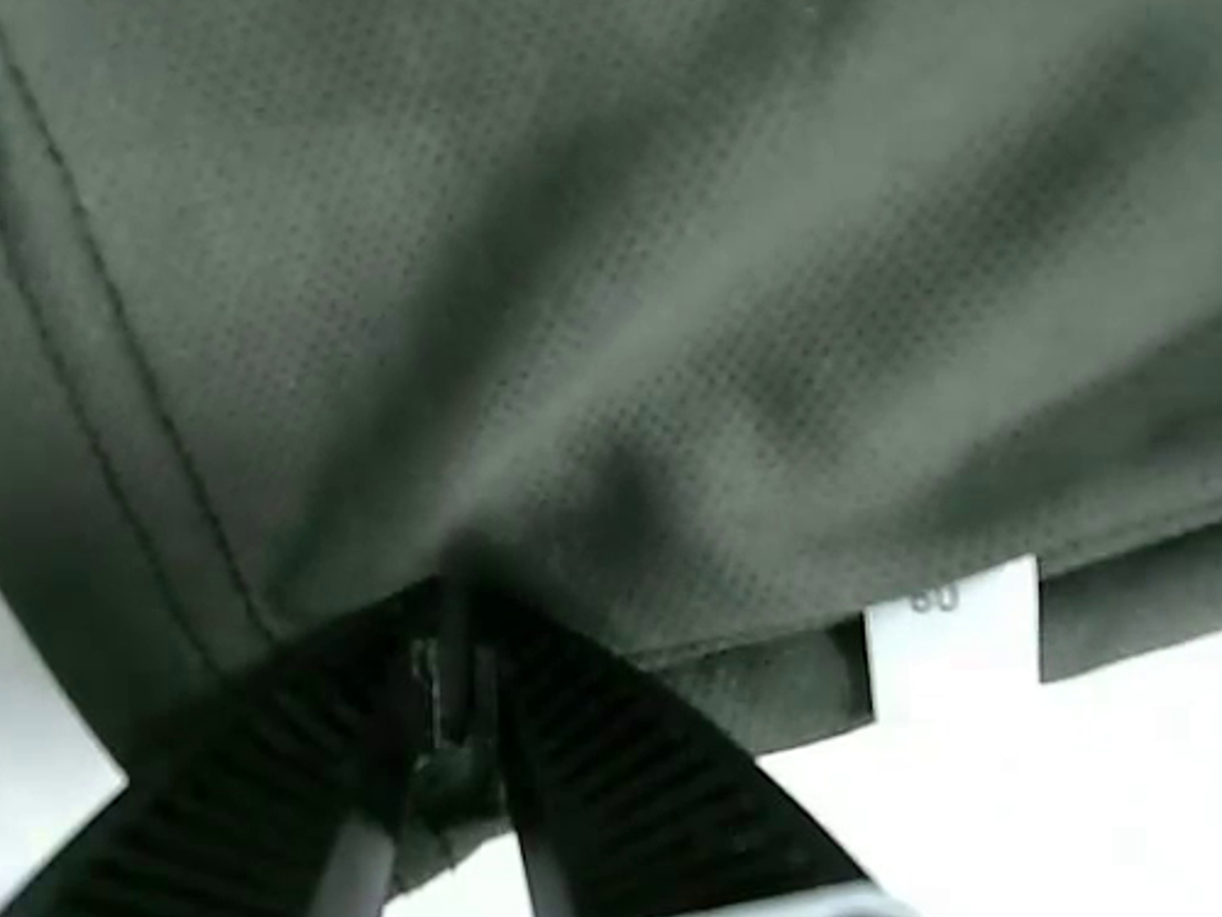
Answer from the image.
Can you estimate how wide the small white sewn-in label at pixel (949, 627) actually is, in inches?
around 0.8 inches
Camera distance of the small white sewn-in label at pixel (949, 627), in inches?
around 5.0 inches
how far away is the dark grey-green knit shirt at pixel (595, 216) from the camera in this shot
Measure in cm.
around 10.7 centimetres
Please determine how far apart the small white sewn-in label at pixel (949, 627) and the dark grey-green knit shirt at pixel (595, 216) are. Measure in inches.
around 2.5 inches
